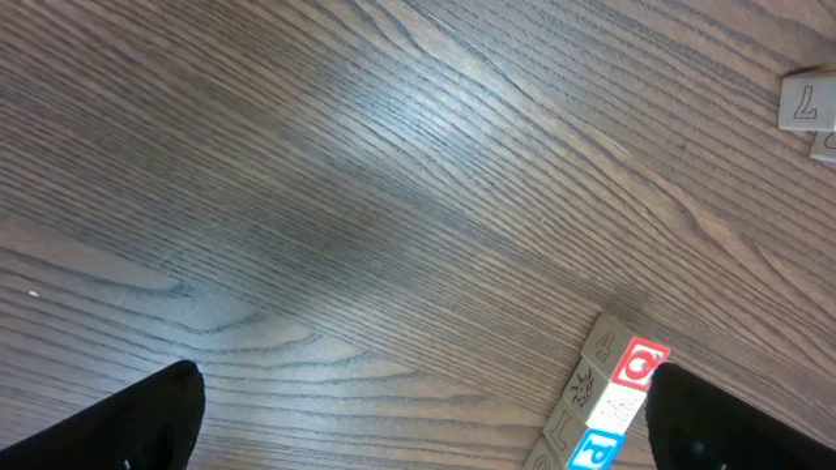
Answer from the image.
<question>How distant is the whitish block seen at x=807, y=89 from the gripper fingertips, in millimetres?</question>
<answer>275 mm.</answer>
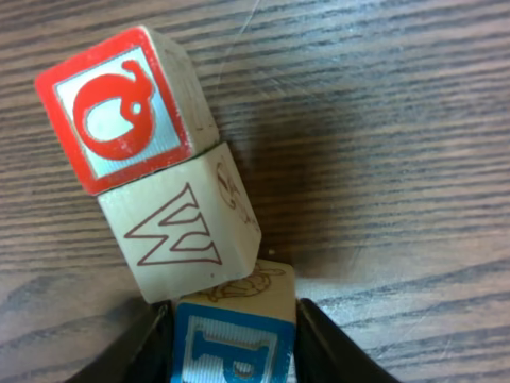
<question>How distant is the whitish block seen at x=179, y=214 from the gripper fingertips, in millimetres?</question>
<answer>35 mm.</answer>
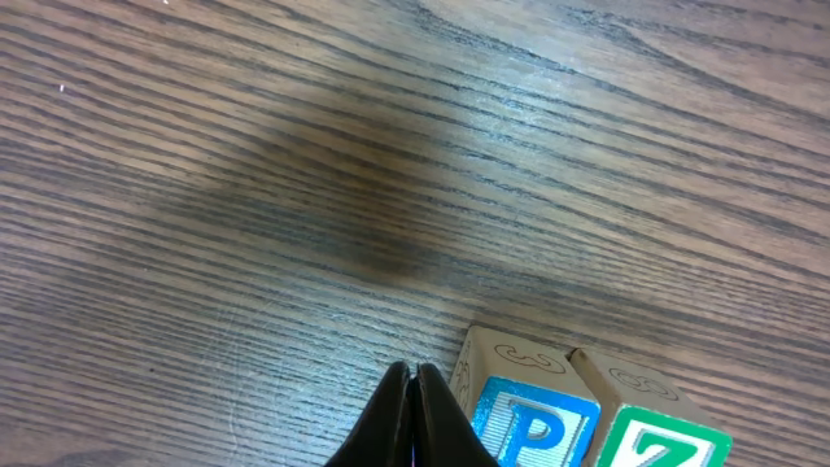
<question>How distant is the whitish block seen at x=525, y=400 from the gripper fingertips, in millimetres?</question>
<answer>28 mm.</answer>
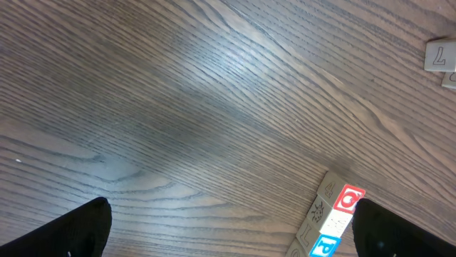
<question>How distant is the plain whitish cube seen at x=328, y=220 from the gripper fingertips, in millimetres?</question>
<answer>191 mm.</answer>
